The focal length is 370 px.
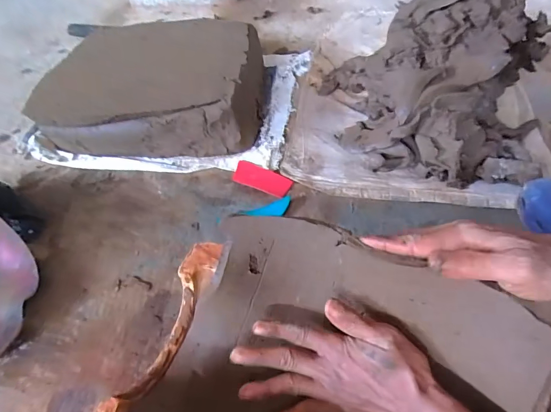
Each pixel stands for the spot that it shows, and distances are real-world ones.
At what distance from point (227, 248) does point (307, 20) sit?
93.7 cm

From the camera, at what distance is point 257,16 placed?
109.7cm

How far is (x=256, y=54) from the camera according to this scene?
0.788 meters

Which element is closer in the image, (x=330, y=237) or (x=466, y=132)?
(x=330, y=237)

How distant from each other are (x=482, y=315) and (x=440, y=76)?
0.408 meters

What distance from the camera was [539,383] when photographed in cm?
28.3

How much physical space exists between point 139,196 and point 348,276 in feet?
1.430

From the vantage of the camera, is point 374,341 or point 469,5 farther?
point 469,5

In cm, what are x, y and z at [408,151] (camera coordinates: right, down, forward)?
(22.7, -9.3, 63.1)

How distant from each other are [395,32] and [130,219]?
0.553m

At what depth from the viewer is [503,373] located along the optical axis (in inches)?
11.99

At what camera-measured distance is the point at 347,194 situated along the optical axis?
2.066 feet

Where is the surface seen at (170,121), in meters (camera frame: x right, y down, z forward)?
(-0.181, -0.146, 0.636)

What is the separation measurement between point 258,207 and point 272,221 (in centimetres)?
25.9

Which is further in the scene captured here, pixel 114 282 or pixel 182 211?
pixel 182 211

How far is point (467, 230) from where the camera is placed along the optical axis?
1.025ft

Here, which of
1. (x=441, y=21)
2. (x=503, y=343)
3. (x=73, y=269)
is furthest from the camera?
(x=441, y=21)

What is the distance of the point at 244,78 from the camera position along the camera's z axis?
71.9 cm

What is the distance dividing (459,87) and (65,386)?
0.682m

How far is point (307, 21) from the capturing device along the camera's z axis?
1079mm

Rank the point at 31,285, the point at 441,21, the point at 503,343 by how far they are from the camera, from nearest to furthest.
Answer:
1. the point at 503,343
2. the point at 31,285
3. the point at 441,21

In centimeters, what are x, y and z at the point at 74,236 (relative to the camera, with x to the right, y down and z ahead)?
(-32.6, 5.0, 59.9)

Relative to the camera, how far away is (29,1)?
1247 millimetres
